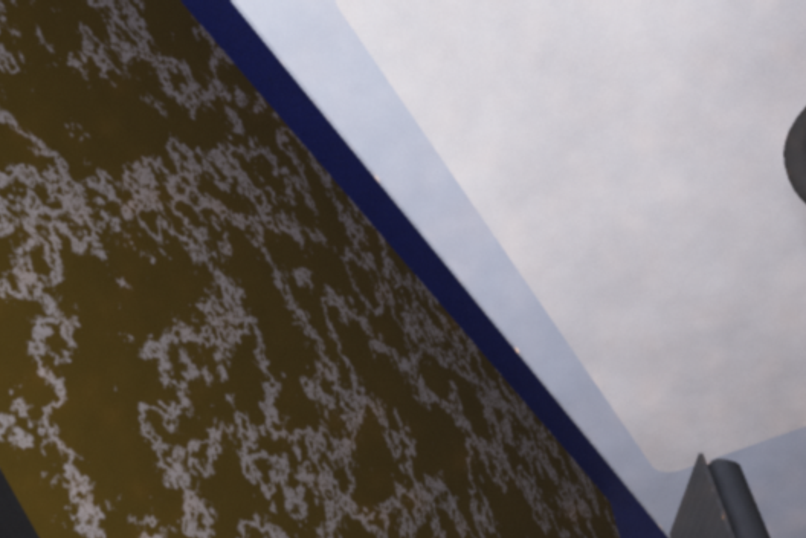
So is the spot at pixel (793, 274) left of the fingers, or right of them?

Pretty sure it's right.

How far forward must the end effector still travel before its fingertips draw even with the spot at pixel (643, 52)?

Roughly 18.3 centimetres.

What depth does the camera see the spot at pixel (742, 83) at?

28.2 centimetres.

